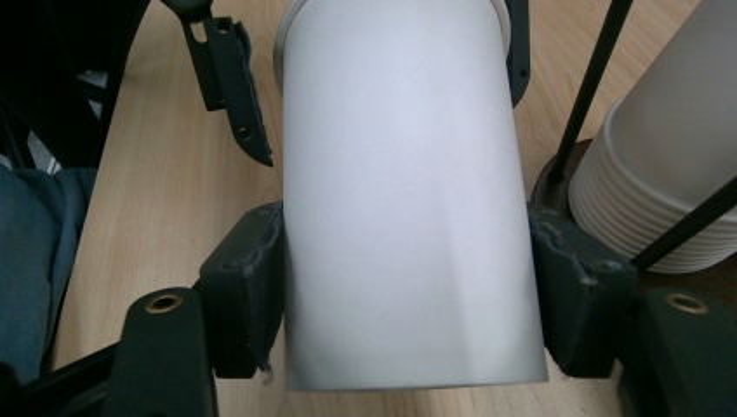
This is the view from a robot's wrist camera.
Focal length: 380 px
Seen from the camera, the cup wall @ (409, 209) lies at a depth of 0.075 metres.
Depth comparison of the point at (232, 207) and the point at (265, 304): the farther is the point at (232, 207).
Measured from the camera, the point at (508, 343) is 0.071 metres away.
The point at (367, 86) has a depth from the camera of 0.081 metres.
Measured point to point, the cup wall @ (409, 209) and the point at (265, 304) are 0.034 metres apart.
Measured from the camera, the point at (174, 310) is 0.064 metres away.
